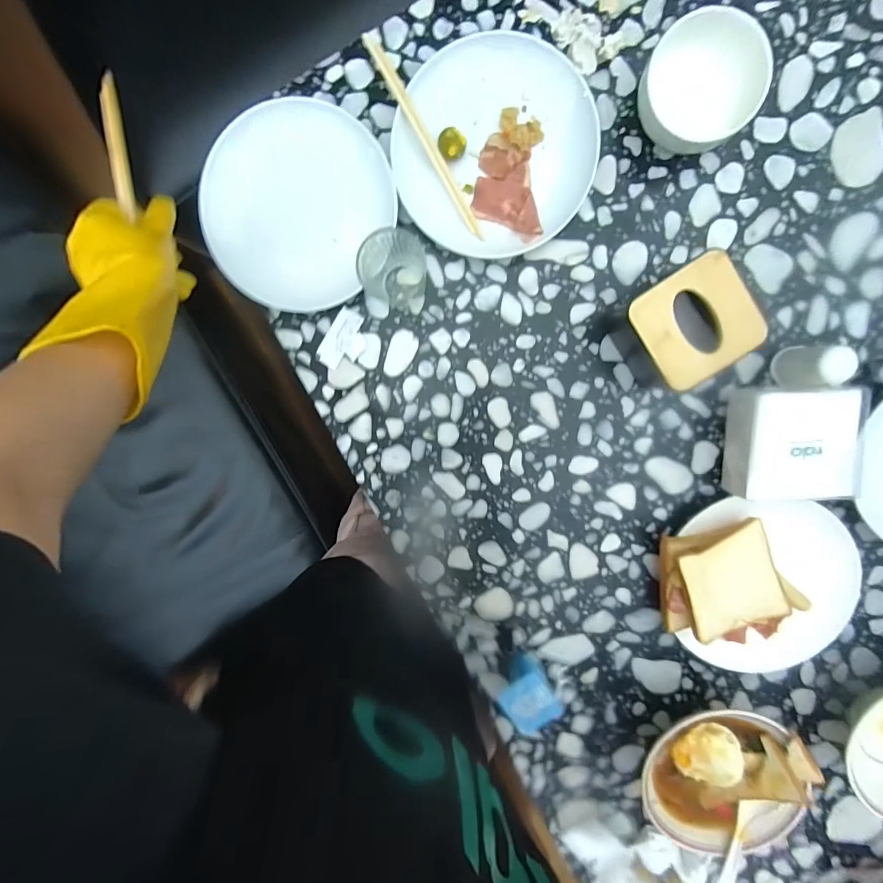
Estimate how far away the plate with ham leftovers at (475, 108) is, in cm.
47.3
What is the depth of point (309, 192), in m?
0.472
